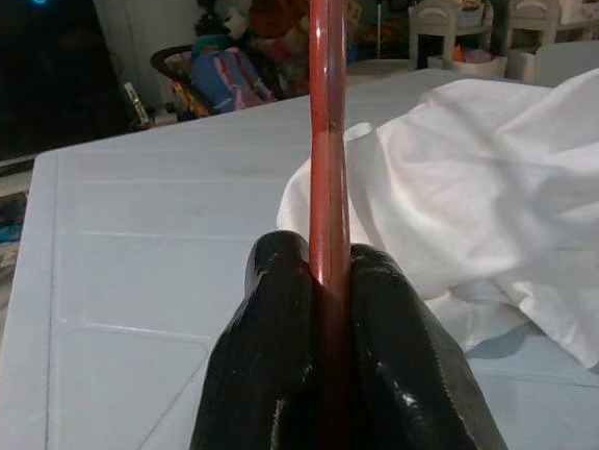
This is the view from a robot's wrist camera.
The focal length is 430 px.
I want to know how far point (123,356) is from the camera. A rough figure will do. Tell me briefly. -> 0.25 metres from the camera.
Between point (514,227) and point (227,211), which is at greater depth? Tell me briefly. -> Probably point (227,211).
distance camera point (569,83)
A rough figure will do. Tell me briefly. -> Approximately 0.22 metres.
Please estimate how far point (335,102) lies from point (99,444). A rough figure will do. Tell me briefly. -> About 0.20 metres apart.
